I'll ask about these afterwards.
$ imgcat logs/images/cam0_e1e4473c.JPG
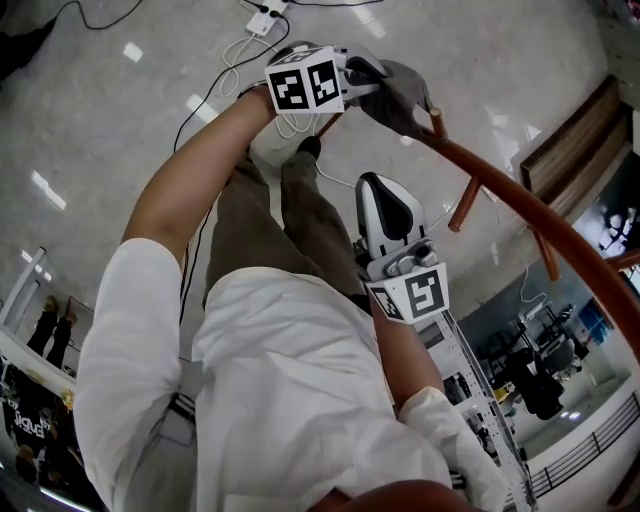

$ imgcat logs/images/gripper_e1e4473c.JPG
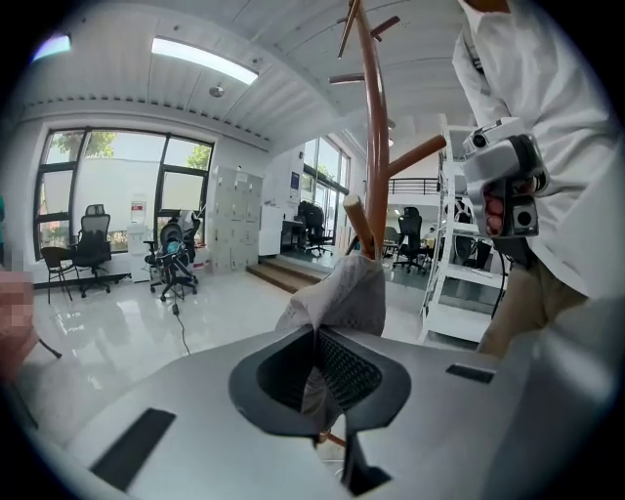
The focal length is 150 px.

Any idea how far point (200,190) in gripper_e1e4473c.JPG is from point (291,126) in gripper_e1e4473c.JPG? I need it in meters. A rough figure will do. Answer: Roughly 2.3 m.
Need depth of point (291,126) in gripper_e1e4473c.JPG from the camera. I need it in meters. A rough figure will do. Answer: Around 2.5 m.
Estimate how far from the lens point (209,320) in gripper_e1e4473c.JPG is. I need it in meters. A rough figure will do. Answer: Point (209,320) in gripper_e1e4473c.JPG sits about 1.2 m away.
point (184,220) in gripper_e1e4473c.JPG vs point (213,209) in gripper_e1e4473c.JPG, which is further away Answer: I think point (213,209) in gripper_e1e4473c.JPG.
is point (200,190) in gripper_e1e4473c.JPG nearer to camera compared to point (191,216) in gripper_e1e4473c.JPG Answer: no
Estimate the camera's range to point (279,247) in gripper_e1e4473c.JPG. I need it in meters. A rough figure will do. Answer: The camera is 3.3 m from point (279,247) in gripper_e1e4473c.JPG.
